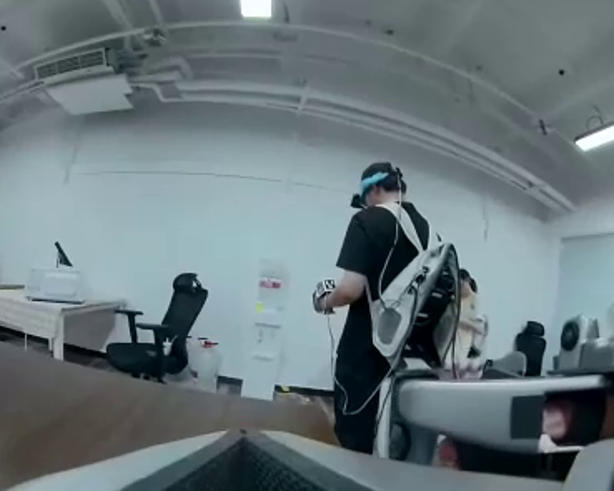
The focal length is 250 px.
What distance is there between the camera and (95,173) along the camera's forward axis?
2132 millimetres

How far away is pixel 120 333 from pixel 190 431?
7.244ft

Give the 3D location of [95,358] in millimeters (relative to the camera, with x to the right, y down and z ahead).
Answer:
(-2044, 1044, 1722)

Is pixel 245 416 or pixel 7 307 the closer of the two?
pixel 245 416

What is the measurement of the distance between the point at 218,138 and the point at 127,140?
1012 mm

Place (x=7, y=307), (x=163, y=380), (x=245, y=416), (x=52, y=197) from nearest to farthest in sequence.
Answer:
(x=245, y=416)
(x=7, y=307)
(x=163, y=380)
(x=52, y=197)

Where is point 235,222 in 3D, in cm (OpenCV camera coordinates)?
(-66.2, -23.6, 234.9)

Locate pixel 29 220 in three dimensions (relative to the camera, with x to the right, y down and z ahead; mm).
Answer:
(-3074, -514, 1842)

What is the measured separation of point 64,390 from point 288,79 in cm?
293.5

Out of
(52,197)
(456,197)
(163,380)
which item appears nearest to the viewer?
(163,380)

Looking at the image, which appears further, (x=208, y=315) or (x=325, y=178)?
(x=325, y=178)

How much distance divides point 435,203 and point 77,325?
4.04m

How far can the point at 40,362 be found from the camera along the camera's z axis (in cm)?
41.7

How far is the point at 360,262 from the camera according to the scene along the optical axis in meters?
0.96

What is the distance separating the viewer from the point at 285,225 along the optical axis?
244.5cm

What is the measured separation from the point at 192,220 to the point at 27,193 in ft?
7.23

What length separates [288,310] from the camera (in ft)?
7.49

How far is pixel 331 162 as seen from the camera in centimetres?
268.9

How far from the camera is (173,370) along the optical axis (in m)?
1.46

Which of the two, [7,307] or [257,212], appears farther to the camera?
[257,212]

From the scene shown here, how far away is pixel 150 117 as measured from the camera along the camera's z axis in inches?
93.68

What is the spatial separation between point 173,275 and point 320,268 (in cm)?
139.2

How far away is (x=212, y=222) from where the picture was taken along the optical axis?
230.2cm
